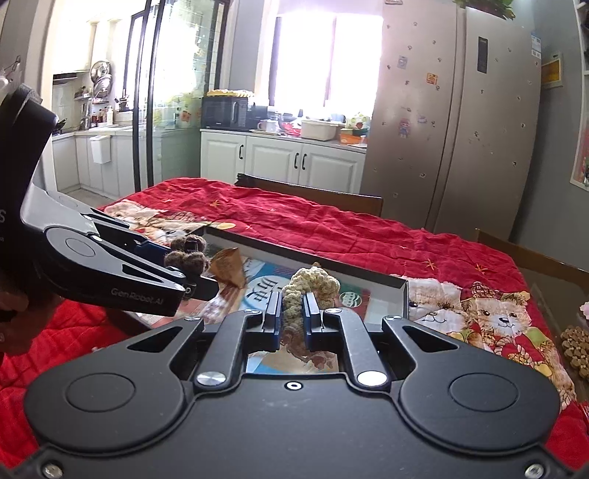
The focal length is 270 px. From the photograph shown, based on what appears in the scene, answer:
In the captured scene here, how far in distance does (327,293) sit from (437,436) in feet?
0.394

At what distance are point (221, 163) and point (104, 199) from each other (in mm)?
1669

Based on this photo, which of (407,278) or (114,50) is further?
(114,50)

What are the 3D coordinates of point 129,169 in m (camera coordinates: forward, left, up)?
(2.295, 1.603, 0.612)

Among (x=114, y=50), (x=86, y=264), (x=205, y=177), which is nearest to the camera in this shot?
(x=86, y=264)

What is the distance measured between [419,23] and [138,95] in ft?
5.838

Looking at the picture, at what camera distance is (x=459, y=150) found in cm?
114.2

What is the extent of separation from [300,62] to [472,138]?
1600 millimetres

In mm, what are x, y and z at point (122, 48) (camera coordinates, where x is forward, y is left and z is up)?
(2619, 2389, 2570)

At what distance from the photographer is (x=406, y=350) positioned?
0.065 meters

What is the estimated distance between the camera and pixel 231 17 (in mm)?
1900

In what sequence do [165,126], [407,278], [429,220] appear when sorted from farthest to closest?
[165,126] → [429,220] → [407,278]

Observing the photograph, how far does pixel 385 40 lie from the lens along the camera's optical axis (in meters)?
1.067

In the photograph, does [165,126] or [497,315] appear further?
[165,126]

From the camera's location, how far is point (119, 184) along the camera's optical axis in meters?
2.448

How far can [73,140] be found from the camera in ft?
8.484

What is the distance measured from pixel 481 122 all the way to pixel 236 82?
6.661 feet

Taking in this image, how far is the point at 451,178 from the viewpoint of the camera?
1208 mm

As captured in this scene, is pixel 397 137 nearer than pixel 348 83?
Yes

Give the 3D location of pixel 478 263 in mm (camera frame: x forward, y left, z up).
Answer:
(462, -375, -63)

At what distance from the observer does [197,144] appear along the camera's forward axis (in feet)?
7.216

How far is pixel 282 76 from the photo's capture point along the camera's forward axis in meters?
2.140

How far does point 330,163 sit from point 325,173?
0.076m
